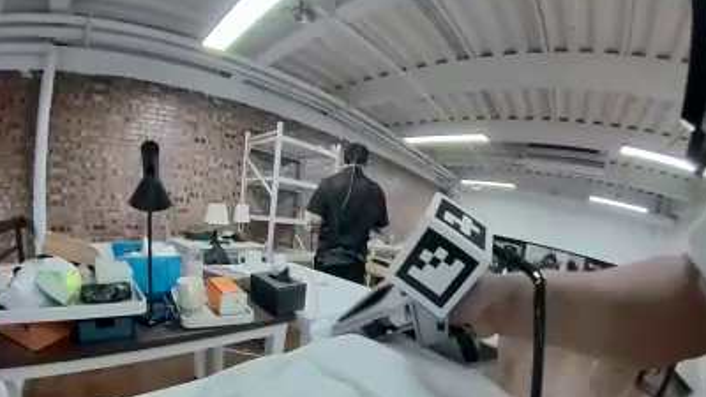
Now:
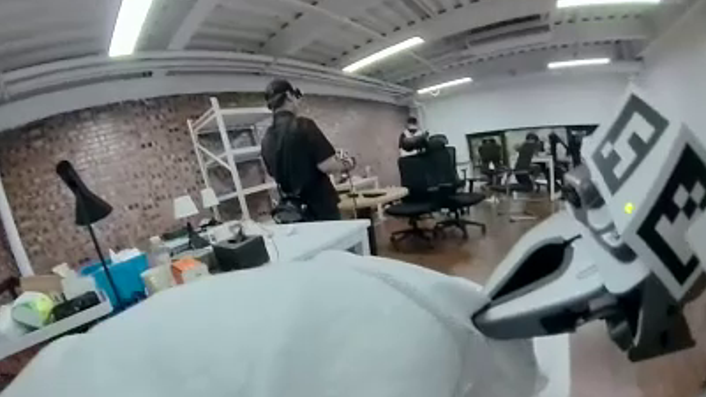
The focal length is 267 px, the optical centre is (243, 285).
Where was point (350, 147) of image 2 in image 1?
hidden
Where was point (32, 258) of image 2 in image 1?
[49, 206]
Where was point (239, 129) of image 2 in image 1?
[290, 158]
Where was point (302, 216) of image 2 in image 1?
[331, 268]
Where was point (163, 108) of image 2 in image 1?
[228, 112]
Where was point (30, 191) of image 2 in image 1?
[73, 141]
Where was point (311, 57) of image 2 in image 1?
[378, 115]
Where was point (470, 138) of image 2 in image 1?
[495, 239]
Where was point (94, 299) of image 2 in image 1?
[127, 292]
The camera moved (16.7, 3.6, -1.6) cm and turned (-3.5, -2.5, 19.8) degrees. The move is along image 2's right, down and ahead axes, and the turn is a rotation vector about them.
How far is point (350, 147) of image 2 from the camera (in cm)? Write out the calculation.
Same point in image 1: hidden, so can't triangulate
Depth by eye ≈ 441.0 cm
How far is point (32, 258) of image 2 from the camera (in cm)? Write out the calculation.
Same point in image 1: (49, 206)
Lens distortion: too large to triangulate
Depth by eye ≈ 218.8 cm
